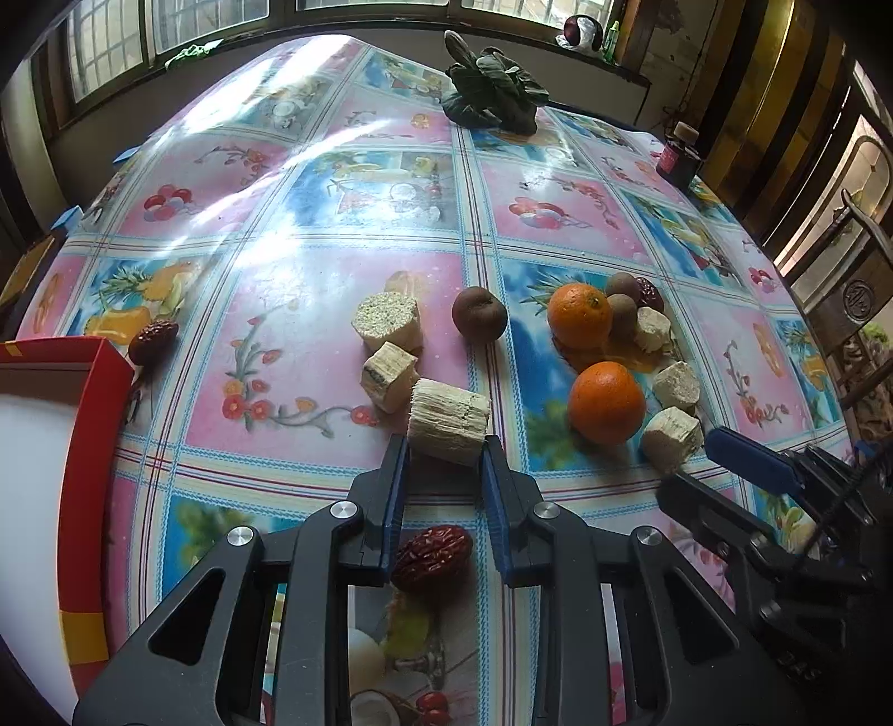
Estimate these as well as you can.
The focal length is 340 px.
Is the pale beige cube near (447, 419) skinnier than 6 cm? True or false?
true
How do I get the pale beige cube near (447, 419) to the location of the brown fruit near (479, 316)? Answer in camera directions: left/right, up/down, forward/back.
right: 1.4 cm, then up: 3.9 cm, then forward: 3.1 cm
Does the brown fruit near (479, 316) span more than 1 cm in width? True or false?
true
